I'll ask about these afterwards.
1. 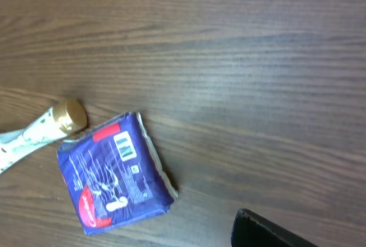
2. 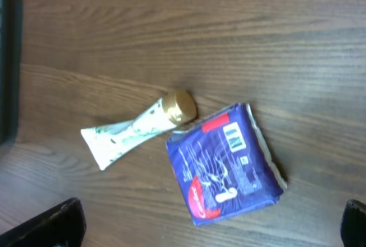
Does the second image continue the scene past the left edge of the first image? Yes.
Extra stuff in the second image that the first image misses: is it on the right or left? Left.
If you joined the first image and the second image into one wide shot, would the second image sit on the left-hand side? Yes.
